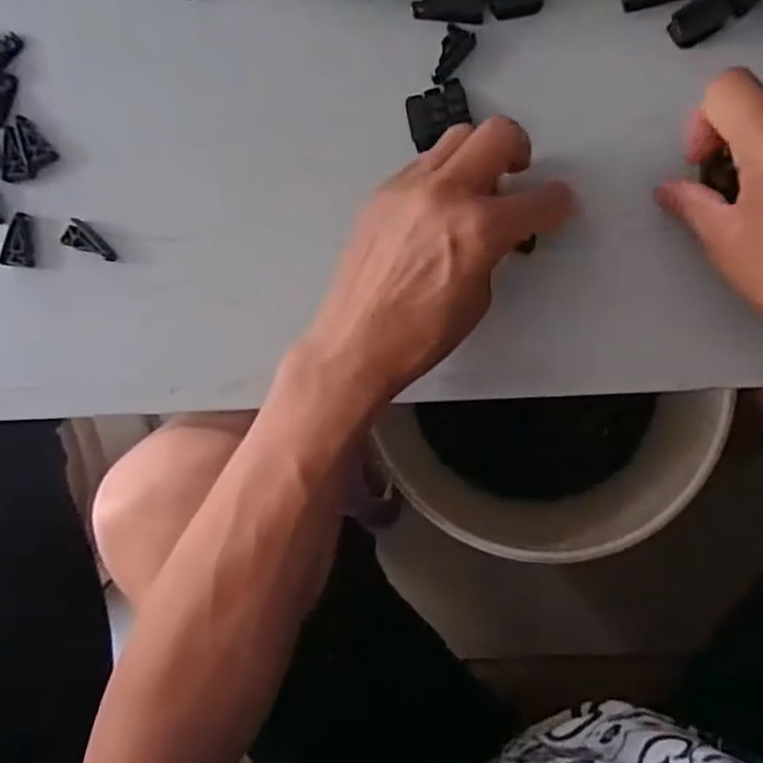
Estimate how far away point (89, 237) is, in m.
0.365
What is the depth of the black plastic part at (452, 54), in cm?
35.1
